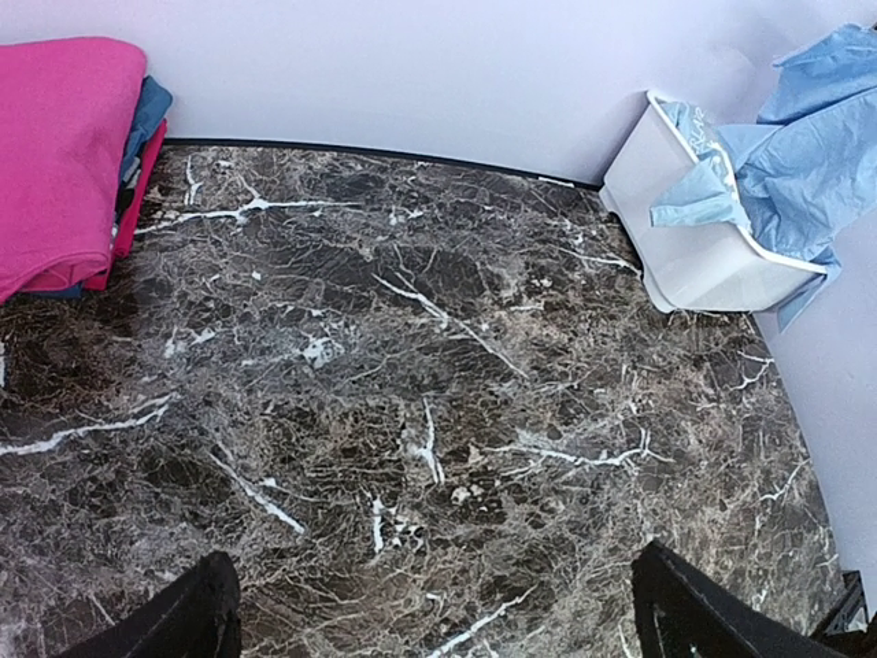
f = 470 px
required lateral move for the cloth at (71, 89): left
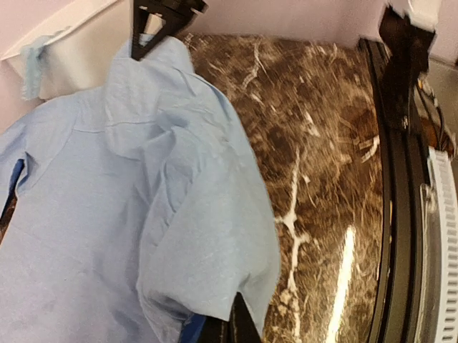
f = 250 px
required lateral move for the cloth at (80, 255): left
